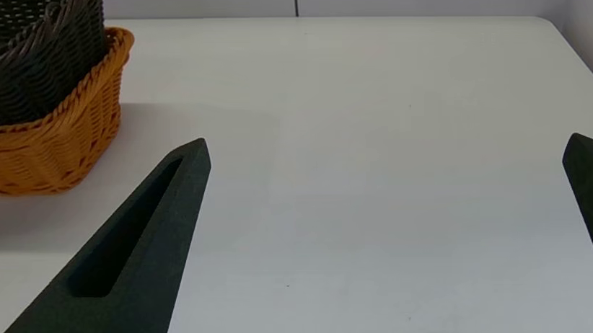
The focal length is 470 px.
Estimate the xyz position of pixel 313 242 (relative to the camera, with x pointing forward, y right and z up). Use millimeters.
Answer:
(355, 14, -58)

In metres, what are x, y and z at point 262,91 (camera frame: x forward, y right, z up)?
(0.552, -0.038, 0.088)

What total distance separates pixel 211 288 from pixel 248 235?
54 mm

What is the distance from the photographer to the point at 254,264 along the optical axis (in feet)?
1.13

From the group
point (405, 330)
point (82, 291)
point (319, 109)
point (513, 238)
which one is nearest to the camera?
point (82, 291)

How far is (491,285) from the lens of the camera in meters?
0.31

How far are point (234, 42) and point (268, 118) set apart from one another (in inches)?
8.46

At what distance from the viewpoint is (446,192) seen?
385 millimetres

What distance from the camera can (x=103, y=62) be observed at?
42.4 cm

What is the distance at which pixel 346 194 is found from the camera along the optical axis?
0.39m

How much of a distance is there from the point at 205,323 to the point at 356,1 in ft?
1.71

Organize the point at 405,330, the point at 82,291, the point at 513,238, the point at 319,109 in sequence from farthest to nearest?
the point at 319,109 > the point at 513,238 > the point at 405,330 > the point at 82,291

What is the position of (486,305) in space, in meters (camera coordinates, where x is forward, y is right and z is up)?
(0.295, 0.126, -0.092)

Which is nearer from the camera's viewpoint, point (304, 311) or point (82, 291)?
point (82, 291)

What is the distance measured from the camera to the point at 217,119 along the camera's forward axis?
0.51 meters

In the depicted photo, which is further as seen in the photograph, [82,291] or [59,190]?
[59,190]

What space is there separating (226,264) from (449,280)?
161 millimetres

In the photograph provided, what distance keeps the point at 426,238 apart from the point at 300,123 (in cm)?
19.7

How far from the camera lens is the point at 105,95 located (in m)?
0.43

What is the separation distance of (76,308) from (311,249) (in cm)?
27.9

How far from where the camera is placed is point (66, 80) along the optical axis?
0.39 meters

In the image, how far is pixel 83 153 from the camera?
425 millimetres
